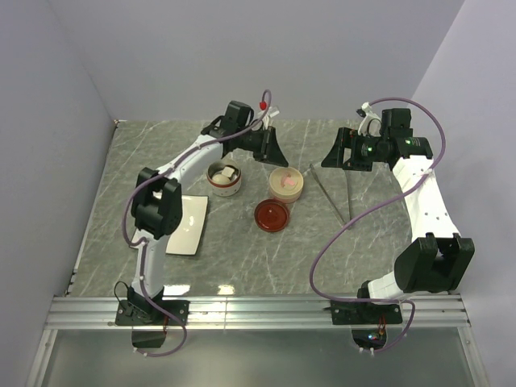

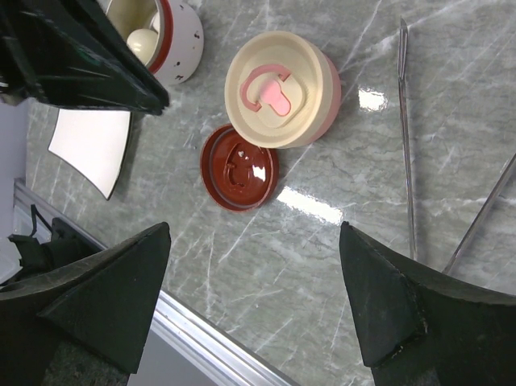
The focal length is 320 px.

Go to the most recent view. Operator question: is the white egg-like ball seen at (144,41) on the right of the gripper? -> no
